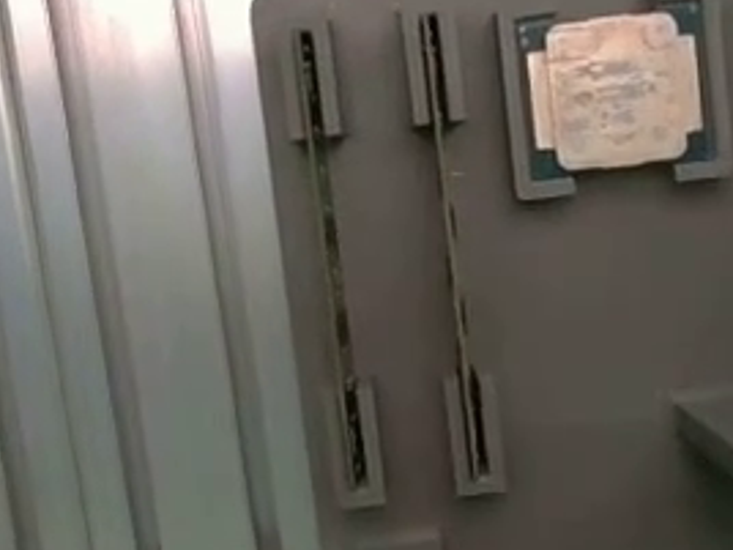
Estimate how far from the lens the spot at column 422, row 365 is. About 13.4 inches.
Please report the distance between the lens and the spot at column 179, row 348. About 13.7 inches.
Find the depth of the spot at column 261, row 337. About 13.7 inches.
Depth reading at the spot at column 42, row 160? About 13.5 inches.
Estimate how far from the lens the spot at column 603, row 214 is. About 13.2 inches.
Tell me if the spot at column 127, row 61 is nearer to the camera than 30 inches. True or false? True.
